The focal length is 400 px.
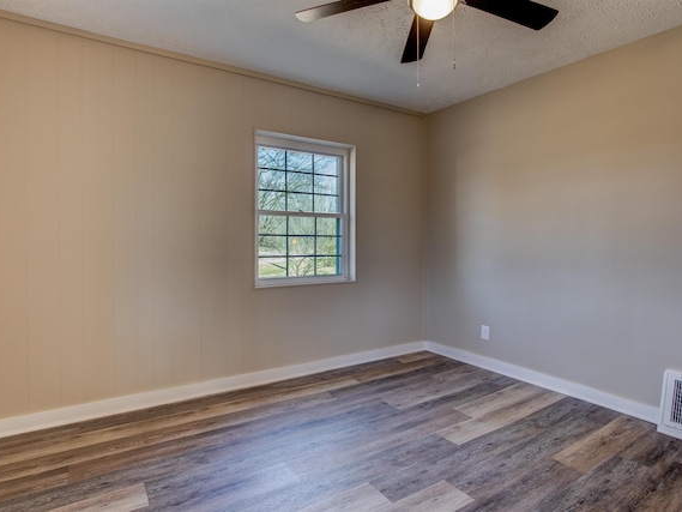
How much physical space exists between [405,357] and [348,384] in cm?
92

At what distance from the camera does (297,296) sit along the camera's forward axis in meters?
3.48

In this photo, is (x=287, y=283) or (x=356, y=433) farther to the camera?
(x=287, y=283)

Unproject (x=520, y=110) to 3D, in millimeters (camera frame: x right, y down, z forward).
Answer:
(1503, -1210, 3322)

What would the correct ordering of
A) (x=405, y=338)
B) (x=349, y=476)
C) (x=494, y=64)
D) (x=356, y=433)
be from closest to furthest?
(x=349, y=476) < (x=356, y=433) < (x=494, y=64) < (x=405, y=338)

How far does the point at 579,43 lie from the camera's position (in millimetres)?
2669

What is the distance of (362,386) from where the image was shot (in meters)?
3.23

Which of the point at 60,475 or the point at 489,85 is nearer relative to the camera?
the point at 60,475

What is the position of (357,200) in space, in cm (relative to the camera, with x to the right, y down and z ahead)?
(16, -52, 378)

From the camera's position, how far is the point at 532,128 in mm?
3241

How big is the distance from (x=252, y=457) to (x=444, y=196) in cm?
293

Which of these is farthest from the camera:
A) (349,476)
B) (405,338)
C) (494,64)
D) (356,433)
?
(405,338)

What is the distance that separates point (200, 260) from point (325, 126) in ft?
5.20

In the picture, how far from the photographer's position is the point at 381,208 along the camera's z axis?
3933mm

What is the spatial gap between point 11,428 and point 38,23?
2471mm

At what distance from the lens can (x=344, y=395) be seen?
3062 millimetres

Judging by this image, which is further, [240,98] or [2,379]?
[240,98]

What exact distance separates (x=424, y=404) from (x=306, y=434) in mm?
913

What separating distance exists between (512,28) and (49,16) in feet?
9.24

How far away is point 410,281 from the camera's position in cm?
416

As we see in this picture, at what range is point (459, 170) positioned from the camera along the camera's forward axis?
3862mm

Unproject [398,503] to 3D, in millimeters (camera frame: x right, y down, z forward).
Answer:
(259, 1108, 1797)

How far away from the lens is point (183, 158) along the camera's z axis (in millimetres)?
2957
